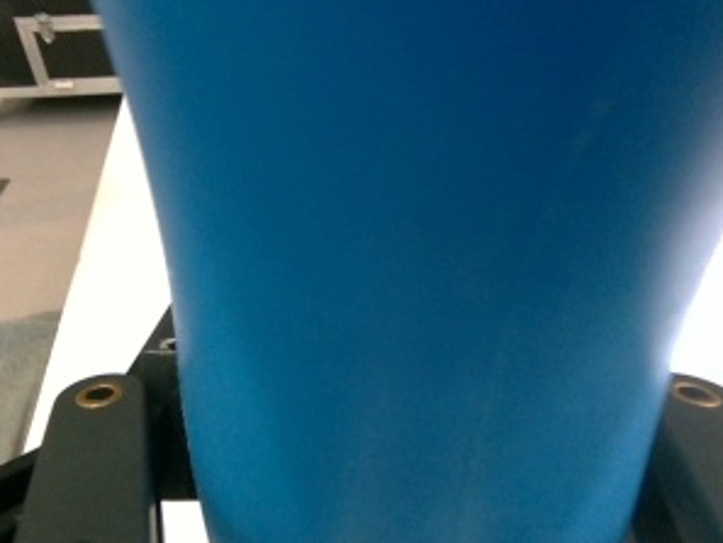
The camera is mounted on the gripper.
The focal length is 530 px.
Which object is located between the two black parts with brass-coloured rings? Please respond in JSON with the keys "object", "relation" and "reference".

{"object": "large blue tapered object", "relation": "between", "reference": "two black parts with brass-coloured rings"}

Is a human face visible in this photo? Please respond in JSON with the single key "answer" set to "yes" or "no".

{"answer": "no"}

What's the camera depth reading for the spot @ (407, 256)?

Around 4.6 centimeters

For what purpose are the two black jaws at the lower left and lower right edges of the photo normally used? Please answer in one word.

Gripping

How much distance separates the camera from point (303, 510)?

Around 6.3 centimeters

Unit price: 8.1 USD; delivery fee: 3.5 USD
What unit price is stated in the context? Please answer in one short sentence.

The stated unit price is 8.1 USD.

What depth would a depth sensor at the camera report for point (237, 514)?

Around 6.9 centimeters

